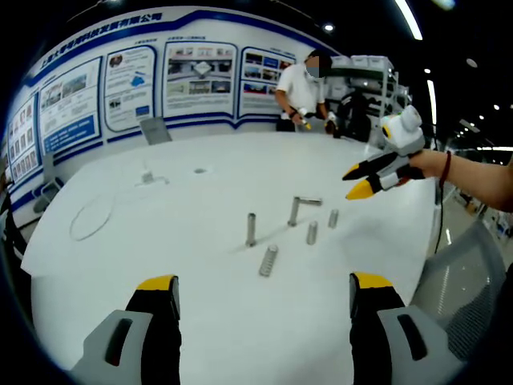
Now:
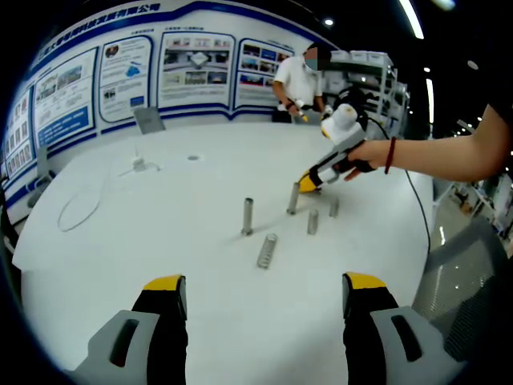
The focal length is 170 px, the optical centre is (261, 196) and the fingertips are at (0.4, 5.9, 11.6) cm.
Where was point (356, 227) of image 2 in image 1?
[355, 237]
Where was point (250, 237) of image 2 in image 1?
[253, 248]
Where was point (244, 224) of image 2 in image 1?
[247, 237]
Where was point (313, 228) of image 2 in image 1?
[313, 238]
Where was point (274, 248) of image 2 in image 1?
[275, 257]
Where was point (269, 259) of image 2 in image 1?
[270, 268]
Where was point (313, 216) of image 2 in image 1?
[313, 227]
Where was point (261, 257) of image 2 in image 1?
[263, 267]
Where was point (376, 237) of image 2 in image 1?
[374, 245]
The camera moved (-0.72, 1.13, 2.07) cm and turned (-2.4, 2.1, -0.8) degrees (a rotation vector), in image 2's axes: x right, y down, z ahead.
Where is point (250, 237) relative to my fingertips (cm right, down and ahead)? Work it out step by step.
In image 1: (253, 248)
Lens distortion: small
With the camera's turn undone = (253, 248) rotated by (2.4, -2.1, 0.8) degrees = (246, 240)
Disparity in x = 246 − 250 = -4 px, too small to triangulate
Depth ≈ 24.1 cm
Right of the camera ≈ -1.5 cm
Down from the camera ≈ 6.0 cm
Offset = (right, down, depth) − fingertips = (-1.5, 6.0, 24.1) − (0.4, 5.9, 11.6) = (-1.9, 0.1, 12.5) cm
Between the fingers? no
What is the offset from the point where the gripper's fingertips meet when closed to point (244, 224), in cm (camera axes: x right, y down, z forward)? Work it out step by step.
In image 1: (247, 237)
Lens distortion: small
With the camera's turn undone = (247, 237) rotated by (2.4, -2.1, 0.8) degrees = (240, 229)
Disparity in y = 229 − 224 = 5 px, too small to triangulate
Depth ≈ 23.6 cm
Right of the camera = (x − centre x) × depth ÷ focal length = (244 − 261) × 23.6 ÷ 170 = -2.4 cm
Down from the camera = (y − centre y) × depth ÷ focal length = (224 − 196) × 23.6 ÷ 170 = 3.9 cm
Offset = (right, down, depth) − fingertips = (-2.4, 3.9, 23.6) − (0.4, 5.9, 11.6) = (-2.8, -2.0, 12.0) cm
Between the fingers? no
